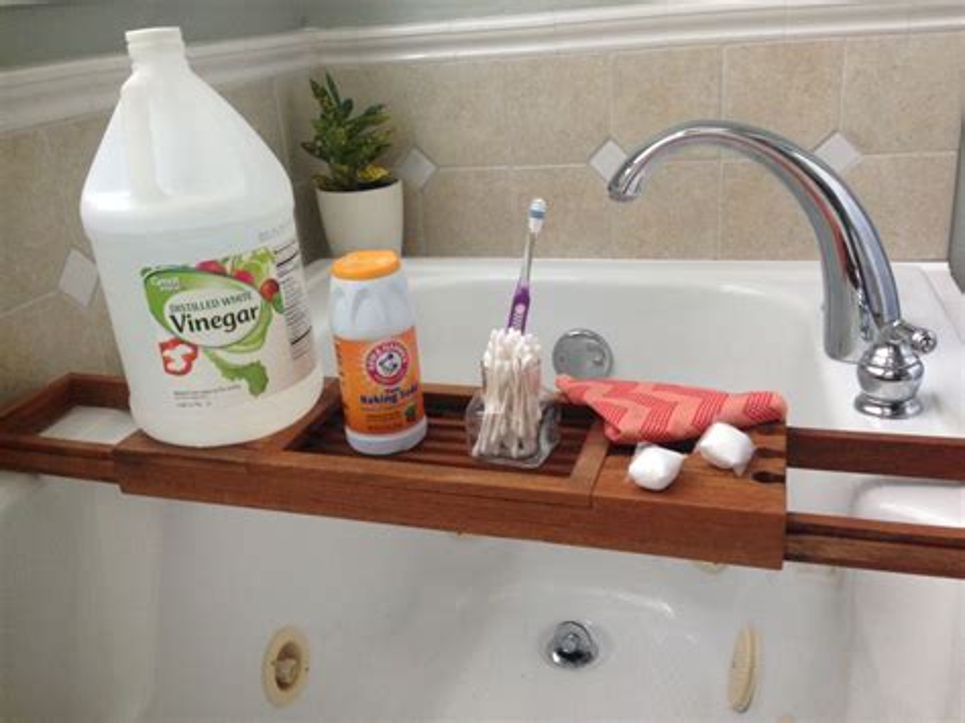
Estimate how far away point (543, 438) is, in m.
0.643
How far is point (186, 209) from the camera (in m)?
0.631
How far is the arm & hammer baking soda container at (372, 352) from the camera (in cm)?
63.4
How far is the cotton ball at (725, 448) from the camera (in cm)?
58.3
